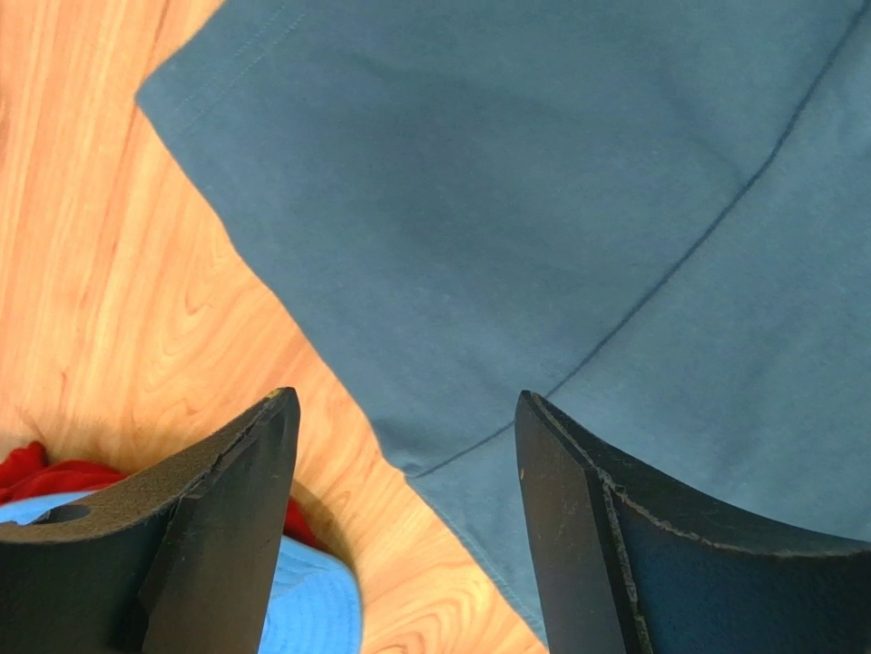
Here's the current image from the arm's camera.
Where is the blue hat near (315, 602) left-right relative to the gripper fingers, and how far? Left 4.9 centimeters
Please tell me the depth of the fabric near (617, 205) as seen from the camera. 18.4 centimeters
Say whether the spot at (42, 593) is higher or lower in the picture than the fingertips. Lower
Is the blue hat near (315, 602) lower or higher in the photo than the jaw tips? Lower
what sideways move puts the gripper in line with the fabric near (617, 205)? Right 6.5 centimeters
